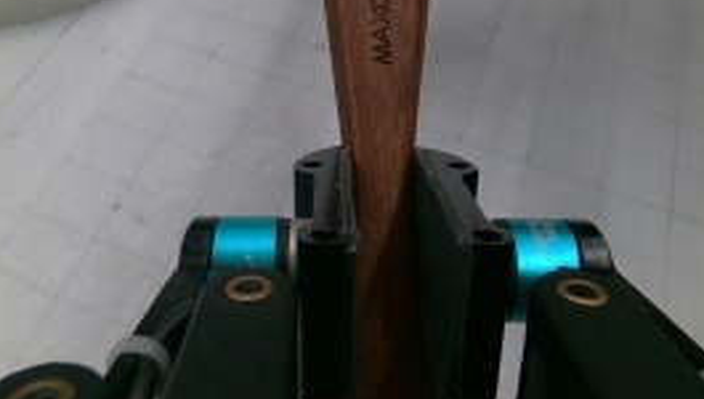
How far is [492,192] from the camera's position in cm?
19.2

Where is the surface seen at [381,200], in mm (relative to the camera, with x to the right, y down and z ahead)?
(4, 0, 92)

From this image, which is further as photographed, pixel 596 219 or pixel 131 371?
pixel 596 219

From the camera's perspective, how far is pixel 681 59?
227 millimetres

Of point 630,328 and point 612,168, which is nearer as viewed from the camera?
point 630,328

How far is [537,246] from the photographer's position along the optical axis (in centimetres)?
7.6

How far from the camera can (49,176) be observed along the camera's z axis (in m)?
0.180

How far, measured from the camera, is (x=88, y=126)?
0.622 feet

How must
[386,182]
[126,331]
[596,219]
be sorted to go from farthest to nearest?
[596,219]
[126,331]
[386,182]

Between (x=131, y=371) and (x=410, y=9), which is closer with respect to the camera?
(x=131, y=371)

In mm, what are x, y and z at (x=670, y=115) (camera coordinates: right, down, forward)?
(116, -31, 214)

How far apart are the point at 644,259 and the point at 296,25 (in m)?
0.145

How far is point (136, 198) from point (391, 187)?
0.115 meters

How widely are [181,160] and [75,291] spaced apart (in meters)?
0.051

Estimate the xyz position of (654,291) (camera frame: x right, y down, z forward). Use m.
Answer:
(0.092, 0.028, 0.181)

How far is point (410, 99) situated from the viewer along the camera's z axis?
0.311 ft

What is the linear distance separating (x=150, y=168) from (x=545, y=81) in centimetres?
14.6

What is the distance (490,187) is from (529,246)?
119 millimetres

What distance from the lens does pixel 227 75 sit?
0.204 metres

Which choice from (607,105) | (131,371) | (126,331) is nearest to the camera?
(131,371)

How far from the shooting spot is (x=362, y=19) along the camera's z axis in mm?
96

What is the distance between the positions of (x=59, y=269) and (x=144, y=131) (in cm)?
5.2

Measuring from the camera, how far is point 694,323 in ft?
0.582
